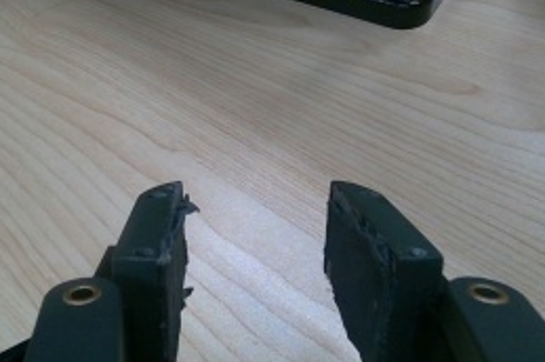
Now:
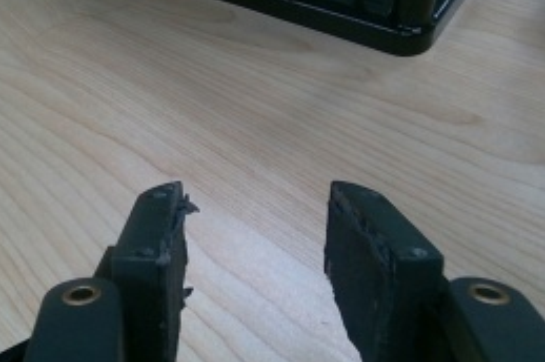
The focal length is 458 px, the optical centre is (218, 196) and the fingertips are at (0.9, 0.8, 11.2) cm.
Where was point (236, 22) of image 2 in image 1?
out of view
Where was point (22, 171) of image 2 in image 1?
[21, 150]
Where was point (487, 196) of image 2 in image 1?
[487, 163]
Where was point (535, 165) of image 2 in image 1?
[535, 132]
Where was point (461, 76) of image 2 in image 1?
[459, 47]
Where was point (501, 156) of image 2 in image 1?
[501, 124]
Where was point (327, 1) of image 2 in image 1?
out of view
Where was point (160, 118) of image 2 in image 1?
[160, 95]
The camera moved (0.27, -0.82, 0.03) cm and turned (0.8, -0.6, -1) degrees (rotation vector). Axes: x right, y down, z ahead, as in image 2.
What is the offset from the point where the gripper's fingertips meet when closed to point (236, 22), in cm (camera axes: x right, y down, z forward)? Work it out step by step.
Match in image 1: out of view, so can't triangulate
Depth by eye ≈ 24.5 cm
Right of the camera = (x − centre x) × depth ÷ focal length = (236 − 218) × 24.5 ÷ 458 = 1.0 cm
Down from the camera = (y − centre y) × depth ÷ focal length = (22 − 196) × 24.5 ÷ 458 = -9.3 cm
From the fingertips = (right, down, depth) − fingertips = (1.0, -9.3, 24.5) − (0.9, 0.8, 11.2) = (0.1, -10.1, 13.3) cm
If I closed now, would that point be between the fingertips? no
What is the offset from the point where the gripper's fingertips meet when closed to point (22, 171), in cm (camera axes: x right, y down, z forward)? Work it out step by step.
Match in image 1: (21, 150)
Lens distortion: small
Without the rotation = (21, 150) rotated by (-0.8, 0.6, 1) degrees = (28, 153)
Disparity in y = 153 − 171 = -18 px
Pixels from centre = 153 − 196 = -43 px
Depth = (focal length × move down − pixels from centre × move ahead) ÷ disparity = (458 × (-0.82) − (-43) × 0.03) ÷ (-18) = (-375.56 − (-1.29)) ÷ (-18) = -374.27 ÷ (-18) = 20.8 cm
Right of the camera = (x − centre x) × depth ÷ focal length = (22 − 218) × 20.8 ÷ 458 = -8.9 cm
Down from the camera = (y − centre y) × depth ÷ focal length = (171 − 196) × 20.8 ÷ 458 = -1.1 cm
From the fingertips = (right, down, depth) − fingertips = (-8.9, -1.1, 20.8) − (0.9, 0.8, 11.2) = (-9.8, -1.9, 9.6) cm
If I closed now, would that point be between the fingertips? no
